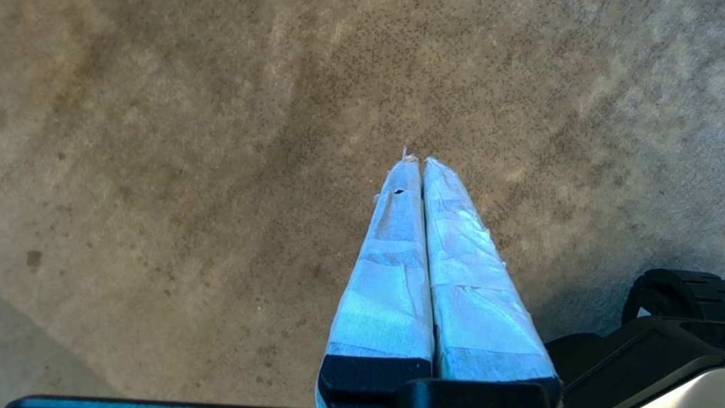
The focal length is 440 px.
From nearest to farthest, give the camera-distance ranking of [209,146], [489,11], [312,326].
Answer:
[489,11] < [209,146] < [312,326]

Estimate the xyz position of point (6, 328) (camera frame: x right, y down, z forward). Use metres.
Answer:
(-0.456, 0.159, 0.573)

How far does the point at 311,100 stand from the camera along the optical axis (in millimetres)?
501

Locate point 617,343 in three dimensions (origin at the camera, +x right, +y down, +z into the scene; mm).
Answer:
(211, 116, 350)

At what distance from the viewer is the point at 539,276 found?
1.739 ft

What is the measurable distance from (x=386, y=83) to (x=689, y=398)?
393 mm

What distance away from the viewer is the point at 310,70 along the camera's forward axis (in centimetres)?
49.5

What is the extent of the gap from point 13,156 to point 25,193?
45mm

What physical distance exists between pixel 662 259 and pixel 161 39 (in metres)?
0.65

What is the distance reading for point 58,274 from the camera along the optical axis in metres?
0.56

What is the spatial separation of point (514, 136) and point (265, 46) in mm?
304

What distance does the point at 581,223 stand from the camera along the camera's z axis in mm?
515

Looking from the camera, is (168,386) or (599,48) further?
(168,386)

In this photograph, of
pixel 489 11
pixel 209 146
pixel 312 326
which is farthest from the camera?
pixel 312 326

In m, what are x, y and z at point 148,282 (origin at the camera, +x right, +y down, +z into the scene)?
(-0.267, 0.098, 0.553)

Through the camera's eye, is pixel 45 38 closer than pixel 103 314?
Yes

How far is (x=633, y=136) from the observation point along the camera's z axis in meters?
0.49

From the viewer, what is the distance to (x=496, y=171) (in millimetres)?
507

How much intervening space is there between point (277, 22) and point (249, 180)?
18.4 cm

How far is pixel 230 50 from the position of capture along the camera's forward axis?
0.49m

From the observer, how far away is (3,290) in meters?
0.56

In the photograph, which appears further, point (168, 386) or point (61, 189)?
point (168, 386)

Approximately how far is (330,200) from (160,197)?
206 mm
